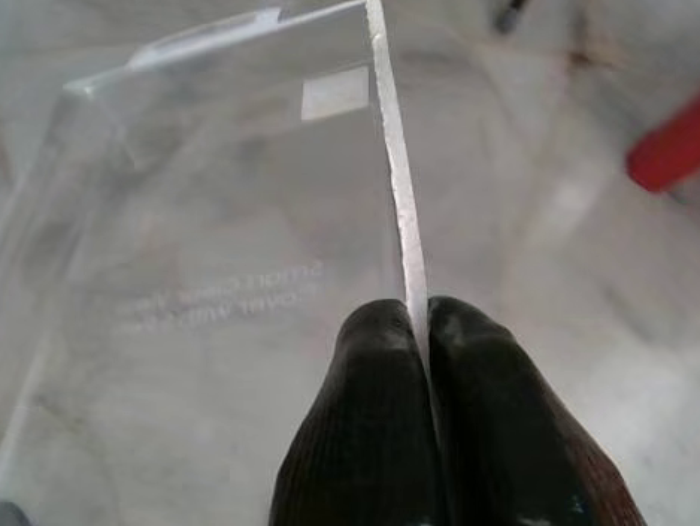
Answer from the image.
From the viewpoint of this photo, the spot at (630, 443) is 656 mm away.
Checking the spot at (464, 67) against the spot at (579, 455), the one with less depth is the spot at (579, 455).
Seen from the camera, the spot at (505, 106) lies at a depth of 871 mm.
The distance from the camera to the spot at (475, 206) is 777 mm.
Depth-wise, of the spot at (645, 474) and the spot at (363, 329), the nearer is the spot at (363, 329).
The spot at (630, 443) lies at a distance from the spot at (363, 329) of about 674 mm.
